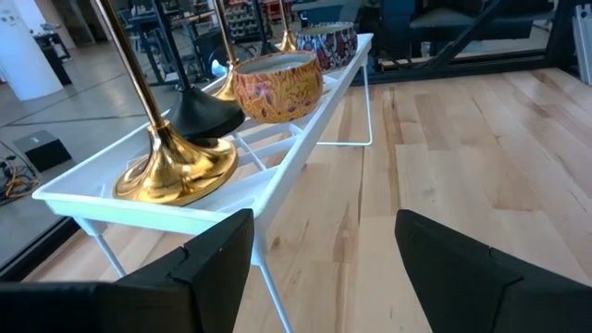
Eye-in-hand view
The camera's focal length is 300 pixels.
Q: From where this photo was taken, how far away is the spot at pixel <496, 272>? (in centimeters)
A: about 6.2 cm
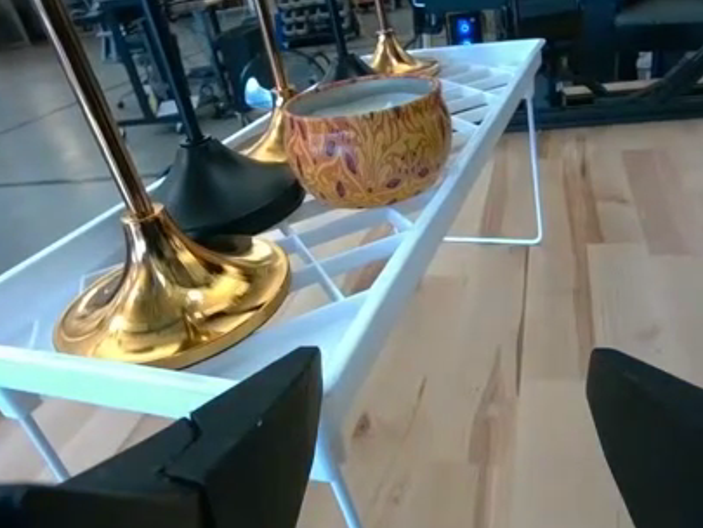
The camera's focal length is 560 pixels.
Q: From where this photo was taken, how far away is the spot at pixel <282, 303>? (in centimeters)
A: about 16.0 cm
